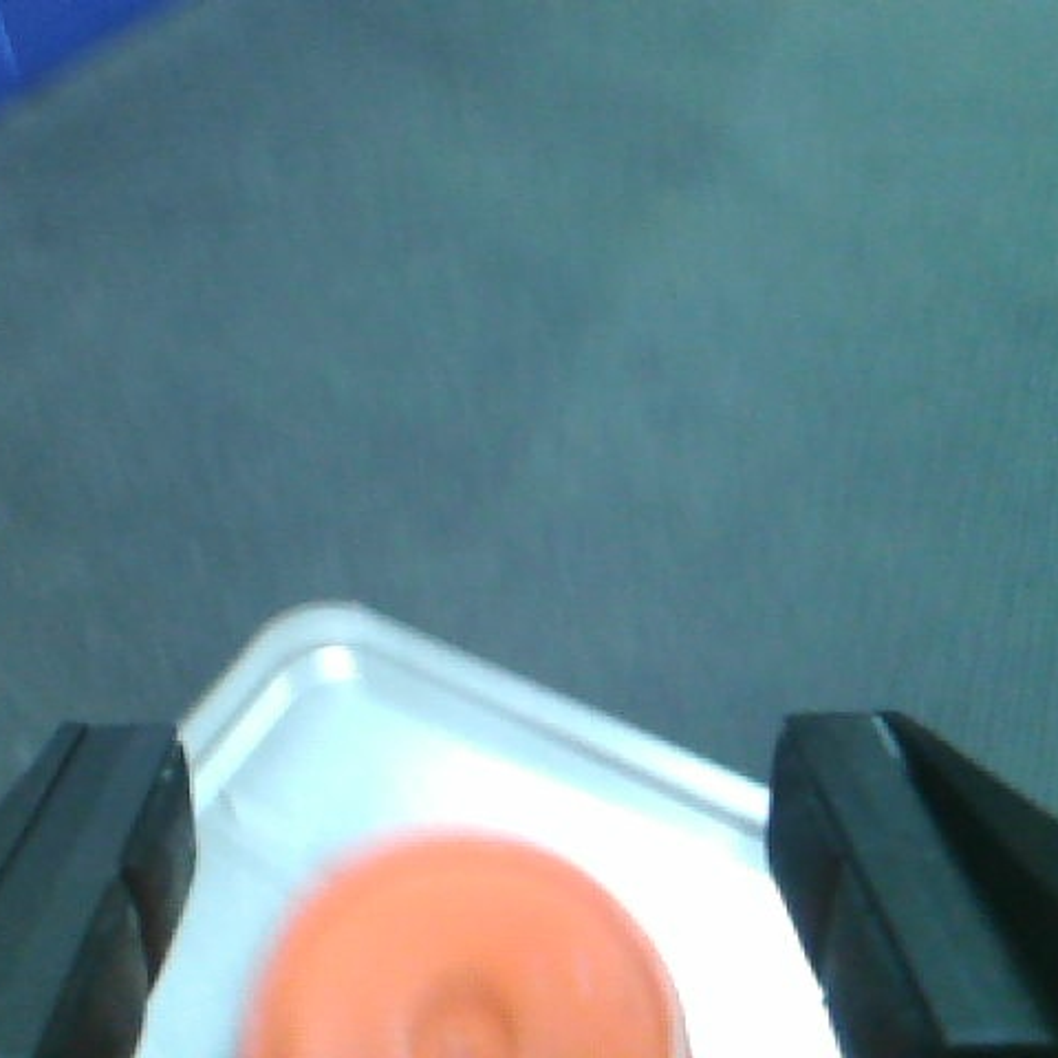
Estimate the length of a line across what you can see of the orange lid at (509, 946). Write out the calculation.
Real size ≈ 4.0 cm
Edge pixels: (278, 946), (651, 946)
Size in pixels = 651 - 278 = 373 px
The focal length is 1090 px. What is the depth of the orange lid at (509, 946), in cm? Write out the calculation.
Distance from the camera = focal length × real size / size in pixels = 1090 × 4.0 / 373 = 11.7 cm
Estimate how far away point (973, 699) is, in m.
0.230
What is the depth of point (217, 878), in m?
0.210
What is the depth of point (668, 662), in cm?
24.1
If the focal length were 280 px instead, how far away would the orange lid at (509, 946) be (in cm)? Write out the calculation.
Distance from the camera = focal length × real size / size in pixels = 280 × 4.0 / 373 = 3.0 cm
